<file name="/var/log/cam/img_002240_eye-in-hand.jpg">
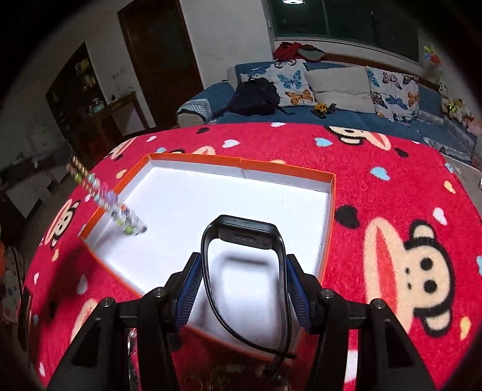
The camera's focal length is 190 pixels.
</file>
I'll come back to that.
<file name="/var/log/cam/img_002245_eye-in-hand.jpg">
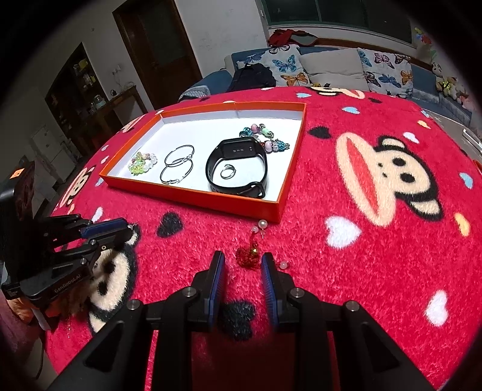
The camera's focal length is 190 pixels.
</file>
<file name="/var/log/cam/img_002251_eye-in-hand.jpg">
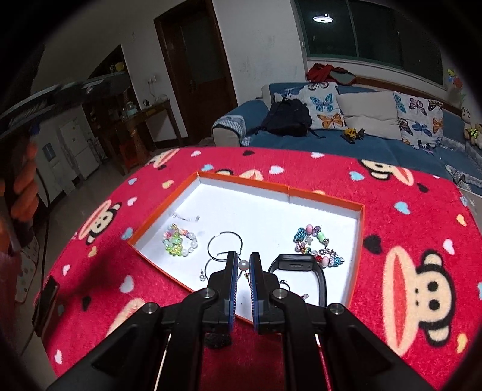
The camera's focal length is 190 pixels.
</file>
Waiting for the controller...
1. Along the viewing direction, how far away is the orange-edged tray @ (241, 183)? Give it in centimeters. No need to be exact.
roughly 31 centimetres
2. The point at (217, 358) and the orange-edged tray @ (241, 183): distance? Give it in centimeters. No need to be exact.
roughly 26 centimetres
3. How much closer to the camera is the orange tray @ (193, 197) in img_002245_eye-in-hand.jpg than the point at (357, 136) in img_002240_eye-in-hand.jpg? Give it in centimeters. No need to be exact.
11 centimetres
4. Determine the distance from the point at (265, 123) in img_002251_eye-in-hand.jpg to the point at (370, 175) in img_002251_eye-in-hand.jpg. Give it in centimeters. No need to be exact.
roughly 124 centimetres
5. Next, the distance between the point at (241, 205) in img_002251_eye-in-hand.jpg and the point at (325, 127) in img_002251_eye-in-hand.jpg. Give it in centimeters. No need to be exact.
roughly 134 centimetres
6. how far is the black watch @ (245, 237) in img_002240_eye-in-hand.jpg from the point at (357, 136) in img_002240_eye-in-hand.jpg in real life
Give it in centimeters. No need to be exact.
roughly 30 centimetres
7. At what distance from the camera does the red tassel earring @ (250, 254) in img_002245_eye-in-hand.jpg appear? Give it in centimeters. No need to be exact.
roughly 14 centimetres
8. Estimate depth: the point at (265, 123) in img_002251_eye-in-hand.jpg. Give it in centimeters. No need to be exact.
roughly 136 centimetres
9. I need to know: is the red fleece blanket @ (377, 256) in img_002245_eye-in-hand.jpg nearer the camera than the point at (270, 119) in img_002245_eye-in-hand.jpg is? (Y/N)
Y
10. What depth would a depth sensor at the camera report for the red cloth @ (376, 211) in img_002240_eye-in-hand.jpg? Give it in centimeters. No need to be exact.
roughly 17 centimetres
